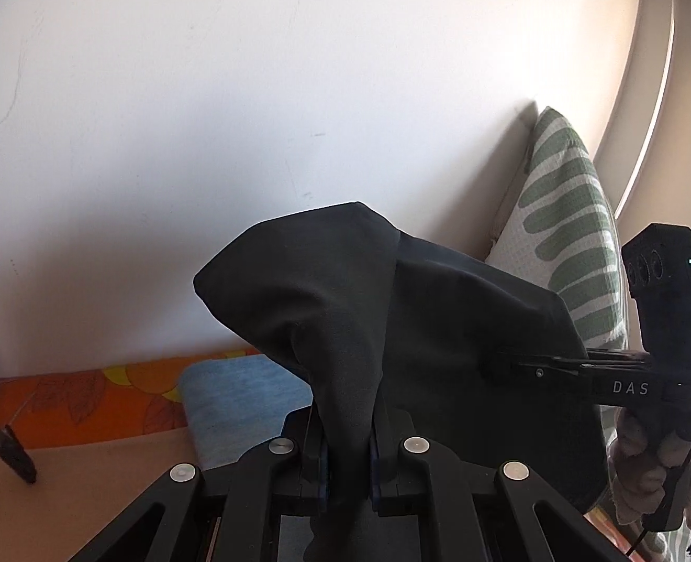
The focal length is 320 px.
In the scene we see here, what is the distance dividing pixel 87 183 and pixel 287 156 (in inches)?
6.26

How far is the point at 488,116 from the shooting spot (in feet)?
1.14

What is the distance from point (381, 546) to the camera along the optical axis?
0.321 ft

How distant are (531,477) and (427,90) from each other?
330 mm

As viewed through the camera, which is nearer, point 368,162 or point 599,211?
point 368,162

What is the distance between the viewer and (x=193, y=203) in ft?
0.74

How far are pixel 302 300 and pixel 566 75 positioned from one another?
0.62 m

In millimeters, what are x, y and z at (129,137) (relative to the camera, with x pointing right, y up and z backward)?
(-146, 99, -166)

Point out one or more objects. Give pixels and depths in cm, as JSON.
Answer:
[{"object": "green-patterned pillow", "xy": [564, 229], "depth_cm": 37.1}]

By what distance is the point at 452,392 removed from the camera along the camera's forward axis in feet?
0.56

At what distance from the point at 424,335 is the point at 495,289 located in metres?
0.06

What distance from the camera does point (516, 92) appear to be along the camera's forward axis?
0.35 meters

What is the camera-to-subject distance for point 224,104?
193mm

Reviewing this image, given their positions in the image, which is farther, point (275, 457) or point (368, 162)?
point (368, 162)

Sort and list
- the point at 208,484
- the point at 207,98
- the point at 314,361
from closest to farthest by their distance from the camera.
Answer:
1. the point at 208,484
2. the point at 314,361
3. the point at 207,98

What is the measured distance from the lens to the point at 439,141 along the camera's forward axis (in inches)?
13.00

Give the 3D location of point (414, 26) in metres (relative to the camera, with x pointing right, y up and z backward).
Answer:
(0.063, 0.238, -0.225)

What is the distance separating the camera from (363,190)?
31.3 cm
